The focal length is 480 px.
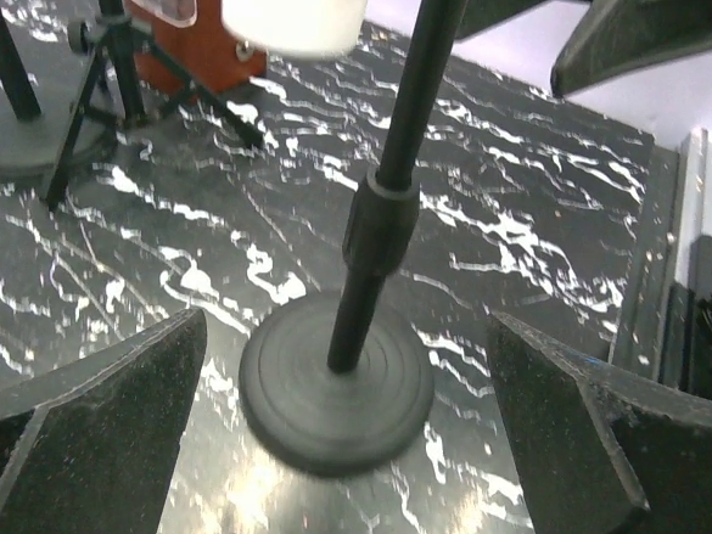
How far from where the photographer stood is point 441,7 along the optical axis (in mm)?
117

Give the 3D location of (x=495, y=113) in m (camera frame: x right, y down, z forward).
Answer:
(0.144, -0.158, 0.489)

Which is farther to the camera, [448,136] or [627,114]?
[627,114]

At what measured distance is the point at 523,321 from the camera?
323 millimetres

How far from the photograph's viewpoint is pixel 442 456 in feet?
0.837

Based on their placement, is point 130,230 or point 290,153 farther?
point 290,153

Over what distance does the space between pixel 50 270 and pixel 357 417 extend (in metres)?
0.208

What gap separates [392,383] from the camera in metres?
0.265

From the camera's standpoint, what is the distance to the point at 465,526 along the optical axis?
23.5 centimetres

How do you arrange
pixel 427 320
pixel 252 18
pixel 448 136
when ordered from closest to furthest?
1. pixel 252 18
2. pixel 427 320
3. pixel 448 136

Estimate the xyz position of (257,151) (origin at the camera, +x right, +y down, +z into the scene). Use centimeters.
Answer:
(-8.1, -9.5, 39.2)

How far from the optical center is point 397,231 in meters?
0.167

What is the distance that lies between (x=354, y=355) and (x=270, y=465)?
0.069 meters

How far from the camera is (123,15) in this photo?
30.5 centimetres

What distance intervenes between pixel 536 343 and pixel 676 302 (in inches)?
12.38

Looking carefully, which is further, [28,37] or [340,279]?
[28,37]

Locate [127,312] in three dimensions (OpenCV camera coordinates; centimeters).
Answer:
(-13.6, 2.7, 28.0)

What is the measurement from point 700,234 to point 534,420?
40.5 cm

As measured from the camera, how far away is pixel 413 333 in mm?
292

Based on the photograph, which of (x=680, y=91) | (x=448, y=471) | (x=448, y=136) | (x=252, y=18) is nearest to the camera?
(x=252, y=18)

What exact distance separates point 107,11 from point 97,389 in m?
0.305

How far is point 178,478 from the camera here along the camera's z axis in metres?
0.228

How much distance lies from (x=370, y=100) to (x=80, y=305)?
12.60 inches
